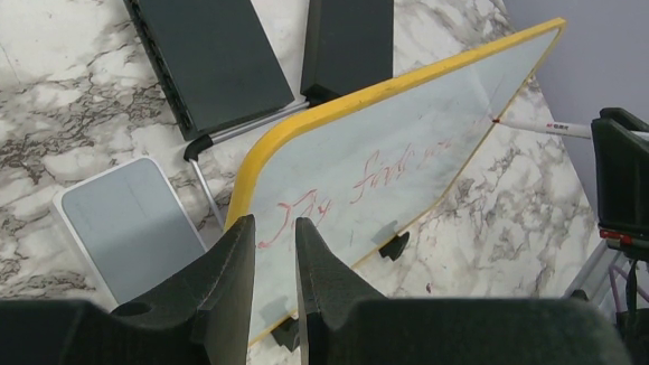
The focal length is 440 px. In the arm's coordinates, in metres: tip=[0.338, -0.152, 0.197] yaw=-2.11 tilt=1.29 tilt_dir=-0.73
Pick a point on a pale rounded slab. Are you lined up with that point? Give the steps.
Pale rounded slab: at (129, 234)
Spot straight below the gripper: (133, 280)
Error right in the picture ≈ -0.012 m
Error up in the picture ≈ 0.026 m
Picture right, in the arm's axes = (cos(yaw), sin(yaw)) = (cos(-2.11), sin(-2.11)) = (-0.513, -0.858)
Picture up, in the arm's axes = (-sin(yaw), cos(yaw)) = (0.858, -0.513)
Move = error right · picture right + error up · picture up = -0.012 · (-0.513, -0.858) + 0.026 · (0.858, -0.513) = (0.028, -0.003) m
Goal = tip + move = (0.338, -0.152) + (0.028, -0.003) = (0.366, -0.155) m
Length of the move = √(0.028² + (-0.003)²) = 0.028 m
Lined up (within 0.02 m)? 0.028 ≥ 0.02, so no
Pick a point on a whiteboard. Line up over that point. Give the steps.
Whiteboard: at (392, 162)
Spot straight below the gripper: (133, 280)
Error right in the picture ≈ 0.093 m
Error up in the picture ≈ 0.055 m
Picture right, in the arm's axes = (cos(yaw), sin(yaw)) = (cos(-2.11), sin(-2.11)) = (-0.513, -0.858)
Picture up, in the arm's axes = (-sin(yaw), cos(yaw)) = (0.858, -0.513)
Move = error right · picture right + error up · picture up = 0.093 · (-0.513, -0.858) + 0.055 · (0.858, -0.513) = (-0.001, -0.108) m
Goal = tip + move = (0.338, -0.152) + (-0.001, -0.108) = (0.337, -0.260) m
Length of the move = √((-0.001)² + (-0.108)²) = 0.108 m
Lined up before the move (within 0.02 m)? 0.108 ≥ 0.02, so no
